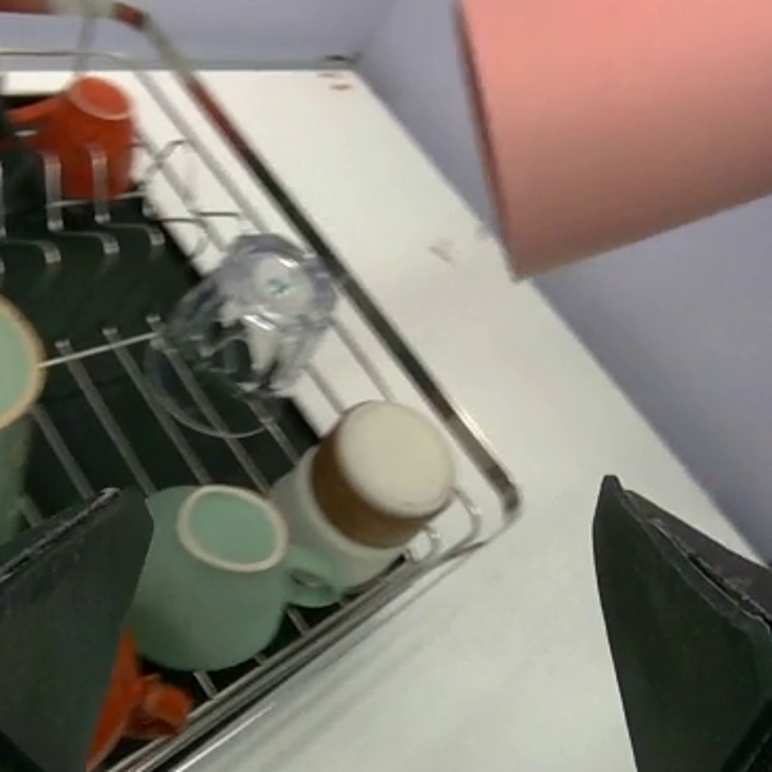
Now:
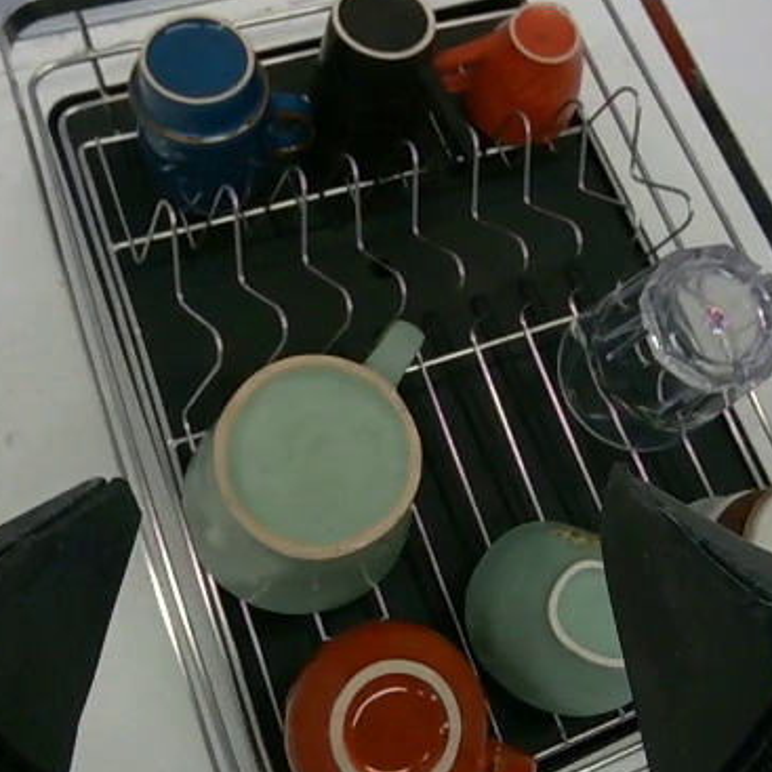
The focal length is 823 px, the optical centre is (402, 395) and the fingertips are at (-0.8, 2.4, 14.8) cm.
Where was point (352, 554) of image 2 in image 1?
out of view
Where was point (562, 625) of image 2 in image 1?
[197, 539]
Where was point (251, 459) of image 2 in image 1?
out of view
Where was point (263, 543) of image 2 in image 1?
out of view
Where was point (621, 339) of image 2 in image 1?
[202, 318]
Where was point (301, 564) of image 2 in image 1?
out of view
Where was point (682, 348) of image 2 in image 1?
[254, 307]
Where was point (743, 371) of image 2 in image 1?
[305, 326]
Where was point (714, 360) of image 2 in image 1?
[280, 317]
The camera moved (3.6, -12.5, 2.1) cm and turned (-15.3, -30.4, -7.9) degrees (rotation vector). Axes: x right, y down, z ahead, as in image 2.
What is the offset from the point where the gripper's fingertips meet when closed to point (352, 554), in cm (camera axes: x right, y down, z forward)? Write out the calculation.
Match in image 1: out of view, so can't triangulate
Depth ≈ 27.9 cm
Right of the camera = (x - centre x) × depth / focal length = (352 - 402) × 27.9 / 823 = -1.7 cm
Down from the camera = (y - centre y) × depth / focal length = (554 - 395) × 27.9 / 823 = 5.4 cm
From the fingertips = (right, down, depth) - fingertips = (-1.7, 5.4, 27.9) - (-0.8, 2.4, 14.8) = (-0.9, 3.0, 13.1) cm
Between the fingers? no
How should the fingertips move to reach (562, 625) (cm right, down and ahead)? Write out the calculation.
Match in image 1: (197, 539)
Lens distortion: small
With the camera's turn undone = (197, 539) rotated by (15.3, 30.4, 7.9) degrees = (643, 315)
Disparity in y = 315 - 625 = -310 px
Pixels from centre = 315 - 395 = -80 px
Depth = (focal length × move down - pixels from centre × move ahead) / disparity = (823 × (-12.5) - (-80) × 2.1) / (-310) = (-10287.5 - (-168)) / (-310) = -10119.5 / (-310) = 32.6 cm
Right of the camera = (x - centre x) × depth / focal length = (562 - 402) × 32.6 / 823 = 6.3 cm
Down from the camera = (y - centre y) × depth / focal length = (625 - 395) × 32.6 / 823 = 9.1 cm
From the fingertips = (right, down, depth) - fingertips = (6.3, 9.1, 32.6) - (-0.8, 2.4, 14.8) = (7.1, 6.7, 17.8) cm
Between the fingers? no
